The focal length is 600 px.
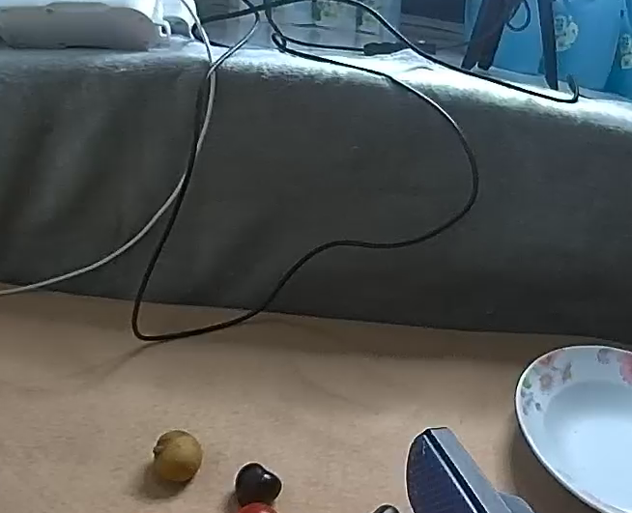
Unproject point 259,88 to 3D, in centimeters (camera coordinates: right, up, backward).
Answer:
(-3.6, 11.4, -39.1)

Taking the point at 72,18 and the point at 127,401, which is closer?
the point at 127,401

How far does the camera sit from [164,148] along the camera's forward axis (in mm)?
404

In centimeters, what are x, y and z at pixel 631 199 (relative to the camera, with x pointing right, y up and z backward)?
(25.8, 4.6, -43.2)

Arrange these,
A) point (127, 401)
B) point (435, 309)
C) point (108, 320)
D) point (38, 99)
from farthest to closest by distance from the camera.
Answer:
point (435, 309)
point (108, 320)
point (38, 99)
point (127, 401)

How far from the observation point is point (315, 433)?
351 millimetres

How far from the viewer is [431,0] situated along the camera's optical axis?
102.8cm

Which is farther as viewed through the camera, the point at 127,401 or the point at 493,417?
the point at 493,417

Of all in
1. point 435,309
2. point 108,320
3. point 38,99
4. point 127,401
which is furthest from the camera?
point 435,309

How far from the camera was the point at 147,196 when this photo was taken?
421 mm

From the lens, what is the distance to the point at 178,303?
46.0cm

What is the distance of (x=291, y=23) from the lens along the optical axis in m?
0.844

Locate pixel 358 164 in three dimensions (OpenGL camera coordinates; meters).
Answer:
(0.030, 0.064, -0.416)

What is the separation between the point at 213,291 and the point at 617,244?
0.335m

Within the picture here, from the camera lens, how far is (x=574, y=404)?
388mm

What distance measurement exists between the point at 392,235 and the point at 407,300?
5.8 centimetres

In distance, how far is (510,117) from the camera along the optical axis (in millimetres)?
403

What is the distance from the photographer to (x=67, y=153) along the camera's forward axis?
39.9 cm

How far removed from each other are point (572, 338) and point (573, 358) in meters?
0.082

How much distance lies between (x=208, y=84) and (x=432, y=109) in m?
0.154

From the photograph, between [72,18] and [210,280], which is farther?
[210,280]

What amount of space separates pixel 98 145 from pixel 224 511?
10.41 inches

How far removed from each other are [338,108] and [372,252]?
11.1 centimetres
